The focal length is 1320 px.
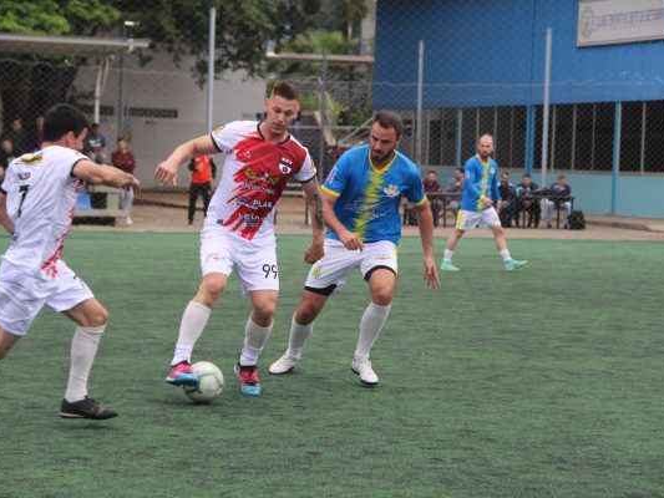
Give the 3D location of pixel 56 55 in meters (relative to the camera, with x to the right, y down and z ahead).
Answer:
(-6.12, -4.30, 29.37)

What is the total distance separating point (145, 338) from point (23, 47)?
18883 millimetres

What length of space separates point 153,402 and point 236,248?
3.49 ft

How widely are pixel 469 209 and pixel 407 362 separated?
908 centimetres

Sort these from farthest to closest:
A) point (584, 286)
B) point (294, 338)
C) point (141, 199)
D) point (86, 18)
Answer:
point (141, 199) → point (86, 18) → point (584, 286) → point (294, 338)

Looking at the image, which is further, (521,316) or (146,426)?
(521,316)

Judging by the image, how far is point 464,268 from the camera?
18678 millimetres

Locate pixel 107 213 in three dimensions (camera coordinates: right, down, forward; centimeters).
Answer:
(-462, -73, 2722)

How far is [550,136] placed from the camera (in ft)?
122

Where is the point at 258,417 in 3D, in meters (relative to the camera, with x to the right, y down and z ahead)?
(-0.41, 0.95, 7.46)

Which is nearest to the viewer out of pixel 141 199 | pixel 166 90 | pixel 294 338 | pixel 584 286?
pixel 294 338

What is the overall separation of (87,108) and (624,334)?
108 ft

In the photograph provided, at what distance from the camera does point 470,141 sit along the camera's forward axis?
4120cm

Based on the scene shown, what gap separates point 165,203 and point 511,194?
1233 centimetres

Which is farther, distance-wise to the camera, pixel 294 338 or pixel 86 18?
pixel 86 18

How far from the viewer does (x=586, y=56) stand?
3571 cm

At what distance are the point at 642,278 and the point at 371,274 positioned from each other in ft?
30.7

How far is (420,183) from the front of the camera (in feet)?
29.3

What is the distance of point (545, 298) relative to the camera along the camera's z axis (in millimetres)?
14703

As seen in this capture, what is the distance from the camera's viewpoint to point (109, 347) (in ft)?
33.0

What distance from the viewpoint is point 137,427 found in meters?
7.07

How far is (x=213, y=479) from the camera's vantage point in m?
5.89

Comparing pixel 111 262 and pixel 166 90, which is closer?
pixel 111 262
